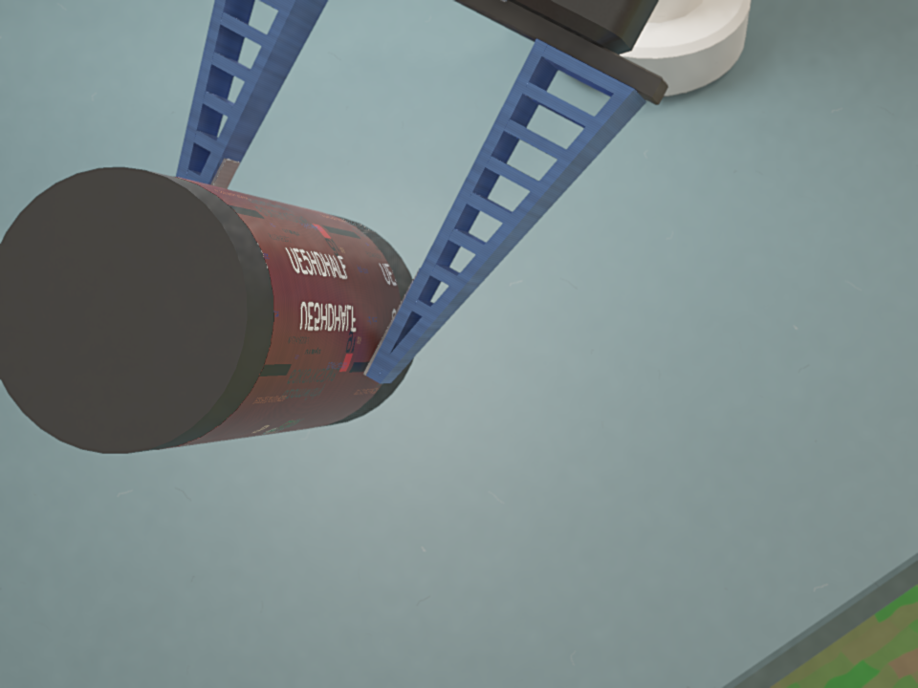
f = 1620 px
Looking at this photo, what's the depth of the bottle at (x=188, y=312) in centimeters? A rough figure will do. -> 34cm
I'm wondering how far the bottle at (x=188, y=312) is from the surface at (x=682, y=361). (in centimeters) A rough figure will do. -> 47cm
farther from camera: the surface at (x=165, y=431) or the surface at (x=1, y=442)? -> the surface at (x=1, y=442)
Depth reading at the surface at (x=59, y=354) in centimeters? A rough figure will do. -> 34cm
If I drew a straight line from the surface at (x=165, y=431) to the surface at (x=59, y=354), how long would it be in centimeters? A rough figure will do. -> 3cm
